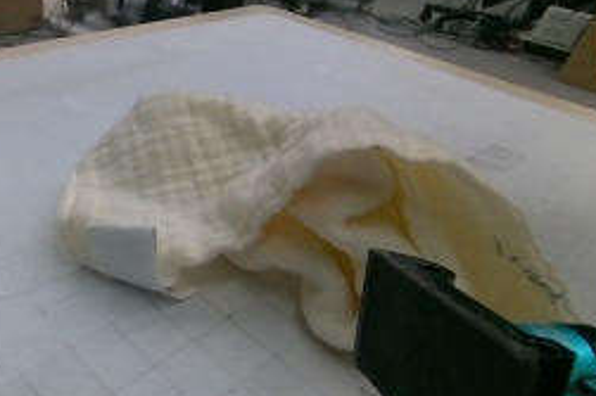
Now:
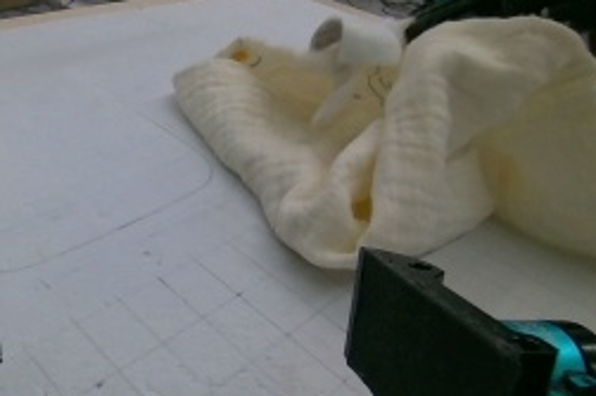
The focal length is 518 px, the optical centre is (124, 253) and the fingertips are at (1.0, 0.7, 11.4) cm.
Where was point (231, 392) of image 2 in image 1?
out of view
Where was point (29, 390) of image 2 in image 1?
out of view
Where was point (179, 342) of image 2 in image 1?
[170, 365]
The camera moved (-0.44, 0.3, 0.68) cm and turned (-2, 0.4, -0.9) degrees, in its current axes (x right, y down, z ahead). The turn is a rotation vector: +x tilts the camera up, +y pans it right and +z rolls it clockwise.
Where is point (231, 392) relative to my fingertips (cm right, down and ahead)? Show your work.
In image 1: out of view, so can't triangulate
Depth ≈ 16.5 cm
Right of the camera = (x - centre x) · depth / focal length = (231 - 124) · 16.5 / 518 = 3.4 cm
Down from the camera = (y - centre y) · depth / focal length = (392 - 253) · 16.5 / 518 = 4.4 cm
From the fingertips = (right, down, depth) - fingertips = (3.4, 4.4, 16.5) - (1.0, 0.7, 11.4) = (2.4, 3.7, 5.1) cm
Would the fingertips close on that exact spot? no
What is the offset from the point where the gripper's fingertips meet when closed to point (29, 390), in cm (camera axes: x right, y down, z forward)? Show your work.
In image 1: out of view, so can't triangulate
Depth ≈ 15.9 cm
Right of the camera = (x - centre x) · depth / focal length = (29 - 124) · 15.9 / 518 = -2.9 cm
Down from the camera = (y - centre y) · depth / focal length = (390 - 253) · 15.9 / 518 = 4.2 cm
From the fingertips = (right, down, depth) - fingertips = (-2.9, 4.2, 15.9) - (1.0, 0.7, 11.4) = (-3.9, 3.5, 4.5) cm
Would the fingertips close on that exact spot? no
